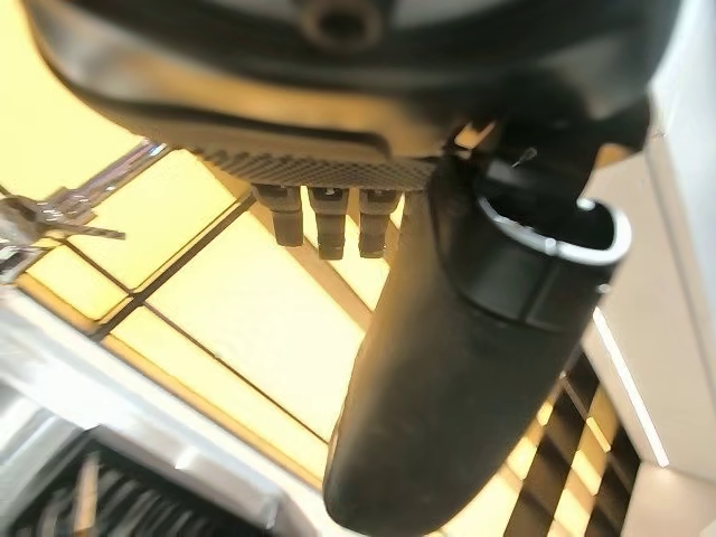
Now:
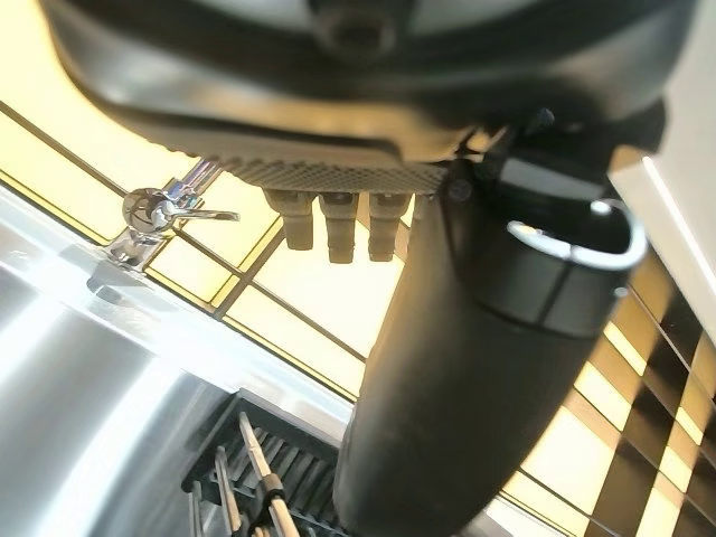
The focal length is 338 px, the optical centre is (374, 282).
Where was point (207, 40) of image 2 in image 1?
on the gripper
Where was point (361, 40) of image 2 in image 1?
on the gripper
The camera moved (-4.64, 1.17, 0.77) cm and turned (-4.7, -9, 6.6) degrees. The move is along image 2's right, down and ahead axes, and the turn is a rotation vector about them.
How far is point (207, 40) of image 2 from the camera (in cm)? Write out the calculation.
Match in image 1: it moves with the camera, so can't triangulate
Depth by eye ≈ 3.8 cm
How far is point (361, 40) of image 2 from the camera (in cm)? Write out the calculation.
Match in image 1: it moves with the camera, so can't triangulate
Depth by eye ≈ 4.0 cm
